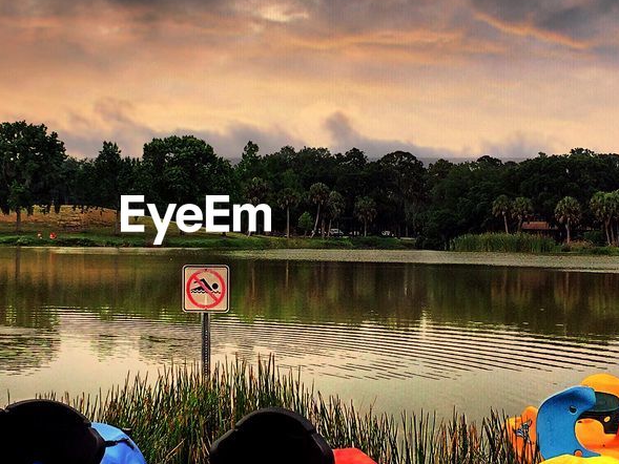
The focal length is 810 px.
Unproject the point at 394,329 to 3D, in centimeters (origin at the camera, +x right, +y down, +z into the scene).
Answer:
(190, 219, 1845)

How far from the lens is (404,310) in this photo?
22298 mm

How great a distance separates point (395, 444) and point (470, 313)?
51.1ft

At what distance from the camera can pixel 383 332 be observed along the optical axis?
58.8 ft

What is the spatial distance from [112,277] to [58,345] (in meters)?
16.8

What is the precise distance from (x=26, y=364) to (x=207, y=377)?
728 centimetres

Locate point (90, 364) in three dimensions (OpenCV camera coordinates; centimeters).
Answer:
(-365, 221, 1350)

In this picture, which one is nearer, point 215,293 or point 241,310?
point 215,293

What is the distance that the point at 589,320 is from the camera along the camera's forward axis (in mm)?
21108

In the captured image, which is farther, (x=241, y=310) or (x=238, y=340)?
(x=241, y=310)

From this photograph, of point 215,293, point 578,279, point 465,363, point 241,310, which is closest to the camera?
point 215,293

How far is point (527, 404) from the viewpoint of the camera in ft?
37.4

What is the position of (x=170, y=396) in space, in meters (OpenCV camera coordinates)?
(-1.23, 1.45, 7.20)

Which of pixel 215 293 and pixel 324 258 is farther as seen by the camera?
pixel 324 258

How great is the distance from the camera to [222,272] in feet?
22.2

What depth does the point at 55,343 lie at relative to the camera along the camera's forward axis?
15.5 metres

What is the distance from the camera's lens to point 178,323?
18.7 meters

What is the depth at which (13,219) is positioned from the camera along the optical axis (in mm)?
76378

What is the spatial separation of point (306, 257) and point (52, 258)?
17.6 m

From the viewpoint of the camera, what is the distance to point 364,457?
15.5 feet

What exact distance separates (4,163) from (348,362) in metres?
68.9

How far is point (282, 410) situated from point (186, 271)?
3.07 metres

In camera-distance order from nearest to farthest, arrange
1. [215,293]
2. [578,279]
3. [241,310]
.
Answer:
[215,293]
[241,310]
[578,279]
